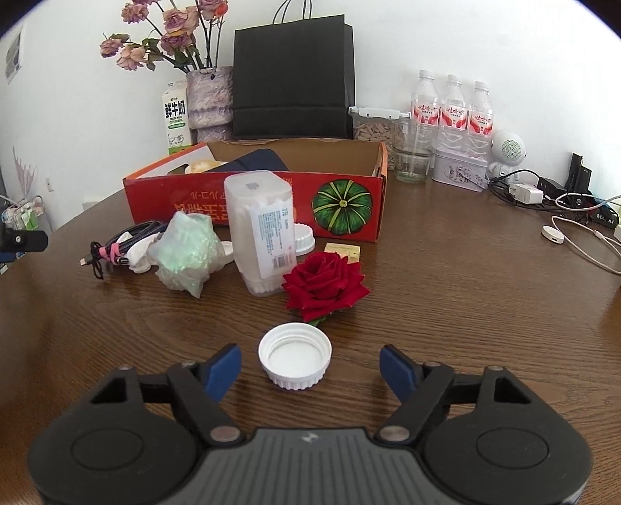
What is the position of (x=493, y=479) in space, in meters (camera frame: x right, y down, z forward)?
(0.034, 0.037, 0.036)

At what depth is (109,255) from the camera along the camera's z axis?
9.92 inches

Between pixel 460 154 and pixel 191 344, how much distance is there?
0.53 meters

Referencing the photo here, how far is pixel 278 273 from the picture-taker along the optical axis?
0.22 m

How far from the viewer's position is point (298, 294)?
0.629 ft

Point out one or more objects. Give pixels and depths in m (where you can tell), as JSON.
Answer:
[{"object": "white cap", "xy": [295, 361], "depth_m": 0.163}, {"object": "glass", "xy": [410, 162]}, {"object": "clear cotton-swab box", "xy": [260, 231]}, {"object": "red cardboard box", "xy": [194, 194], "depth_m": 0.298}, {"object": "tin", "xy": [460, 171], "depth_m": 0.462}, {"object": "coiled cable", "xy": [128, 242]}]

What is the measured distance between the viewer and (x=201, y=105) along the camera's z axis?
53.4cm

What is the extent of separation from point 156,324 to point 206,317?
4.2 centimetres

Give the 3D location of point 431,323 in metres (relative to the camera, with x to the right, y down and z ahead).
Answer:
(0.088, 0.031, 0.198)

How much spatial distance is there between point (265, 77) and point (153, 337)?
0.55 meters

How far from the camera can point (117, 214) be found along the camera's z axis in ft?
1.32

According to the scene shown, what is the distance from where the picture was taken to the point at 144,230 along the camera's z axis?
27.6 centimetres

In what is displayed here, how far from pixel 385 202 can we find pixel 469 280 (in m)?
0.19

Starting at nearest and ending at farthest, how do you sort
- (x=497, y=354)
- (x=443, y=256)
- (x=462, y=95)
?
(x=497, y=354), (x=443, y=256), (x=462, y=95)

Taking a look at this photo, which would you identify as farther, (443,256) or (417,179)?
(417,179)

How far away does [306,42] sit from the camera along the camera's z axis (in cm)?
42.2

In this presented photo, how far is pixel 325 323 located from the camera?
0.20 m

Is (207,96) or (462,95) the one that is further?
(207,96)
